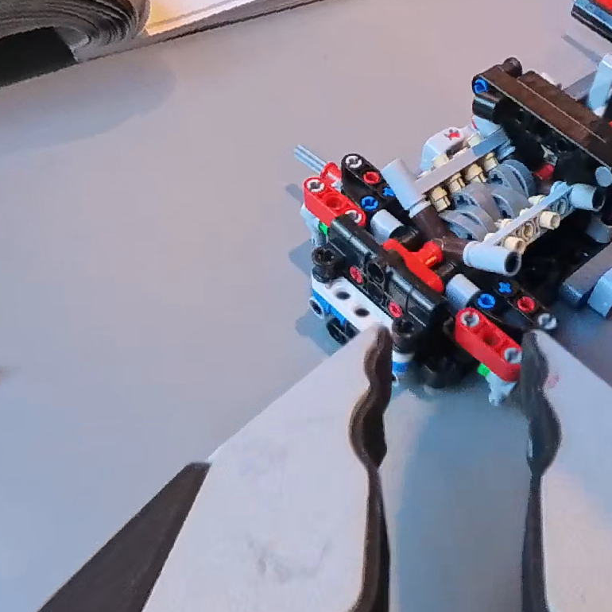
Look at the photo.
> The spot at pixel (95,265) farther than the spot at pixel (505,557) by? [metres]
The spot at pixel (95,265) is 0.066 m farther back.
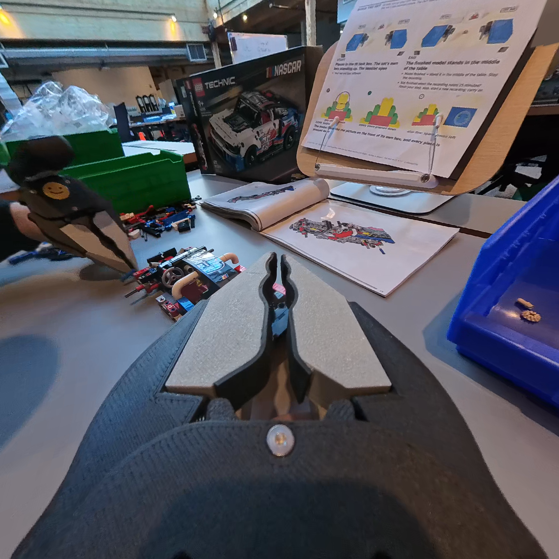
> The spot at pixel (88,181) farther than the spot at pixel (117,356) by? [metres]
The spot at pixel (88,181) is 0.241 m farther back.
